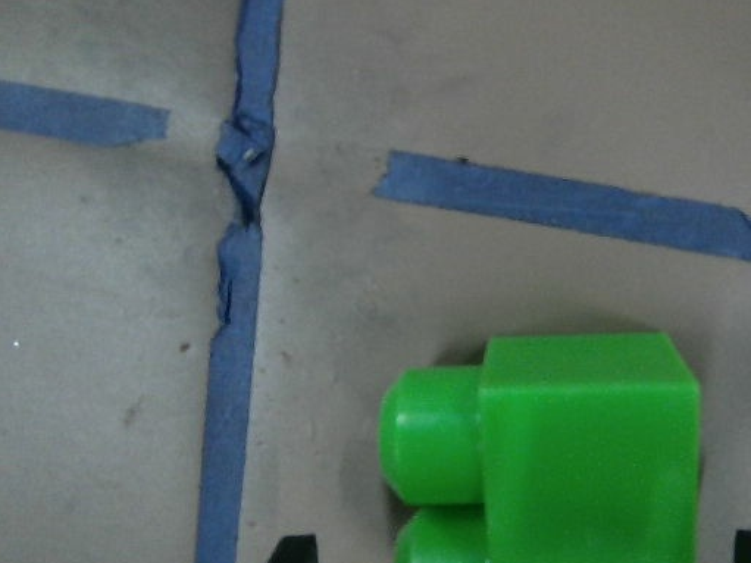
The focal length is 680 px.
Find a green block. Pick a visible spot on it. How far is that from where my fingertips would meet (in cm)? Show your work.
Where the fingertips would meet: at (522, 549), depth ~ 16.0 cm
Green block: at (548, 456), depth ~ 11.9 cm
Forward = object depth - fingertip depth = 11.9 - 16.0 = -4.1 cm
Right of the fingertips ~ 0.2 cm
Down from the fingertips ~ -3.1 cm
Straight-line distance = sqrt(forward**2 + right**2 + down**2) = sqrt((-4.1)**2 + 0.2**2 + (-3.1)**2) = 5.1 cm
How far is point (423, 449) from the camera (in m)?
0.126
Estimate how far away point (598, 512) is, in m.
0.121
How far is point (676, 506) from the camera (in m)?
0.120
